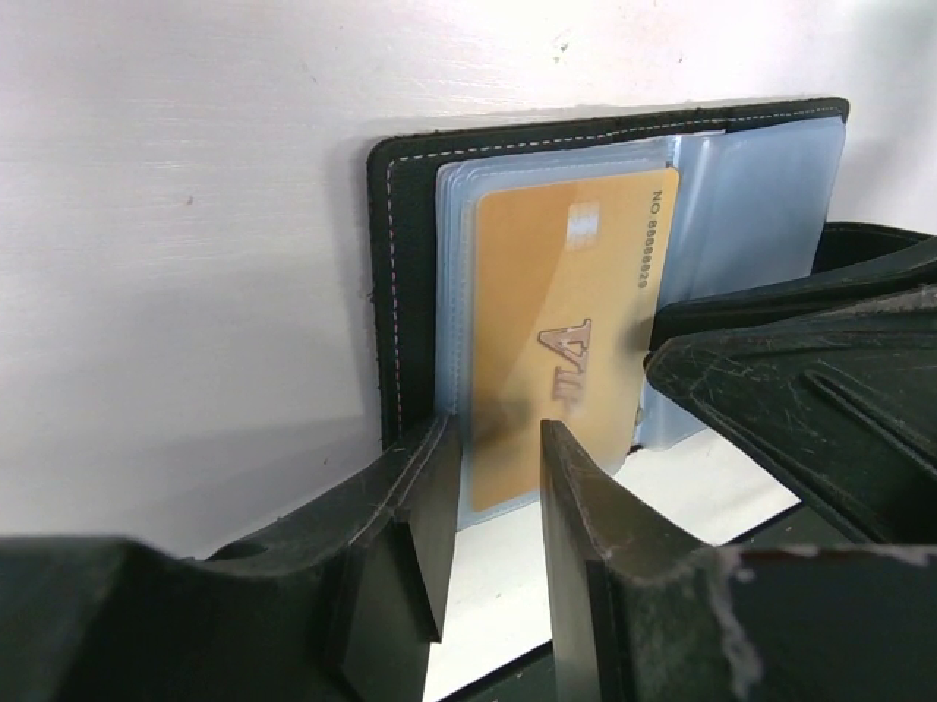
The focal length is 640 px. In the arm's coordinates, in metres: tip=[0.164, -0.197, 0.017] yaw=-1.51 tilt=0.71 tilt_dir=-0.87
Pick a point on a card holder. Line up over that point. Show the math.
Card holder: at (406, 157)
Where the gripper would land: (485, 418)
Error right in the picture ≈ -0.014 m
Error up in the picture ≈ 0.062 m
Picture right, in the arm's axes = (cos(yaw), sin(yaw)) = (cos(-1.51), sin(-1.51)) = (0.061, -0.998)
Picture up, in the arm's axes = (-sin(yaw), cos(yaw)) = (0.998, 0.061)
Move = error right × picture right + error up × picture up = -0.014 × (0.061, -0.998) + 0.062 × (0.998, 0.061) = (0.061, 0.018) m
Goal = tip + move = (0.164, -0.197) + (0.061, 0.018) = (0.225, -0.179) m
Distance to move = √(0.061² + 0.018²) = 0.064 m
Lined up before the move (within 0.02 m)? 0.064 ≥ 0.02, so no
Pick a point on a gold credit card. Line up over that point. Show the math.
Gold credit card: at (570, 237)
Where the gripper would land: (485, 418)
Error right in the picture ≈ 0.022 m
Error up in the picture ≈ 0.042 m
Picture right, in the arm's axes = (cos(yaw), sin(yaw)) = (cos(-1.51), sin(-1.51)) = (0.061, -0.998)
Picture up, in the arm's axes = (-sin(yaw), cos(yaw)) = (0.998, 0.061)
Move = error right × picture right + error up × picture up = 0.022 × (0.061, -0.998) + 0.042 × (0.998, 0.061) = (0.043, -0.019) m
Goal = tip + move = (0.164, -0.197) + (0.043, -0.019) = (0.207, -0.216) m
Distance to move = √(0.043² + (-0.019)²) = 0.047 m
Lined up before the move (within 0.02 m)? 0.047 ≥ 0.02, so no
